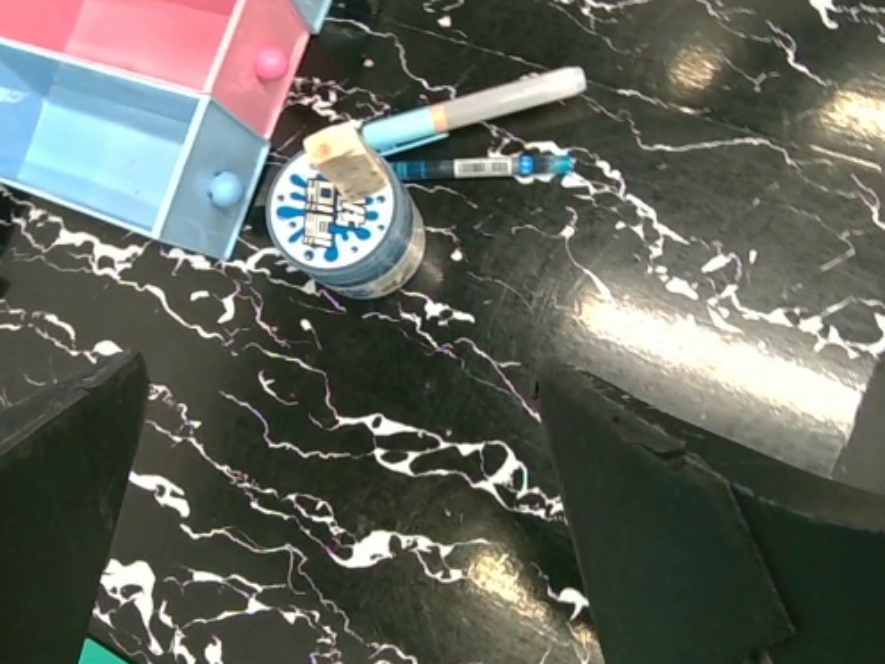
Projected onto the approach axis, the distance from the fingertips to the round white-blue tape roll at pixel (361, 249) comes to 13.1 centimeters.
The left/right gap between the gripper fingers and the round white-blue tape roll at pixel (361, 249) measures 0.6 centimeters right.
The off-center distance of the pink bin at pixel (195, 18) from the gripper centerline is 9.4 centimeters left.
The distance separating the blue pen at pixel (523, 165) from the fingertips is 24.4 centimeters.
